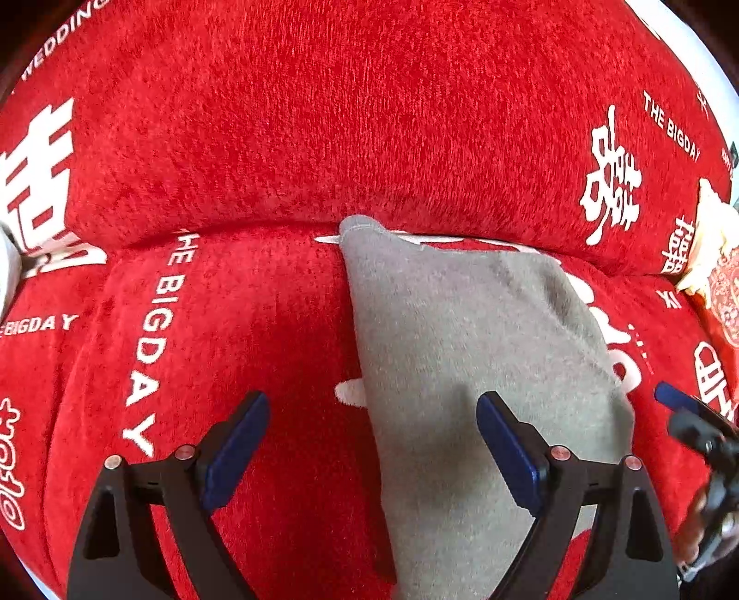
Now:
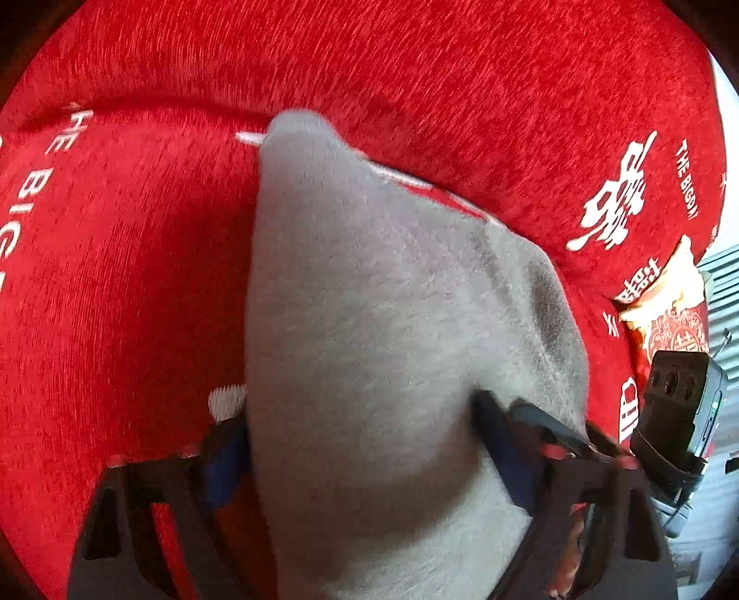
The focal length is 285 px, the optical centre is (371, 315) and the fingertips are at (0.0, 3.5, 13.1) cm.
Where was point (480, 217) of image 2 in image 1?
[509, 249]
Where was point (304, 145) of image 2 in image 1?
[361, 236]
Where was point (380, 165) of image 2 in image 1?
[419, 236]
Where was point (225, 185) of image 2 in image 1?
[320, 273]
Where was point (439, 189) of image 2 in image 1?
[468, 238]
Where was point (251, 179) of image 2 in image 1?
[337, 265]
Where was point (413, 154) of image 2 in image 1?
[436, 220]
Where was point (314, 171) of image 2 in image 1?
[371, 252]
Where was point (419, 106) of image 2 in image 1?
[423, 189]
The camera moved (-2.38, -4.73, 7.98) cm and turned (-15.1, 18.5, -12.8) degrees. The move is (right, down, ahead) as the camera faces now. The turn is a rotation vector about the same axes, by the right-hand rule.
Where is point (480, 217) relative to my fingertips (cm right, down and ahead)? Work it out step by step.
Match in image 1: (509, 249)
Lens distortion: too large to triangulate
Estimated depth ~ 28.8 cm
Right of the camera ~ 12.1 cm
Down from the camera ~ -10.8 cm
Offset = (right, down, depth) - fingertips = (12.1, -10.8, 28.8) - (0.0, 3.5, 13.1) = (12.1, -14.3, 15.7) cm
Between the fingers? no
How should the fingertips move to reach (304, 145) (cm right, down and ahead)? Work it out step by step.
Match in image 1: (361, 236)
Lens distortion: too large to triangulate
Estimated depth ~ 11.9 cm
Right of the camera ~ -3.3 cm
Down from the camera ~ -8.3 cm
Offset = (right, down, depth) - fingertips = (-3.3, -8.3, 11.9) - (0.0, 3.5, 13.1) = (-3.3, -11.8, -1.2) cm
Between the fingers? no
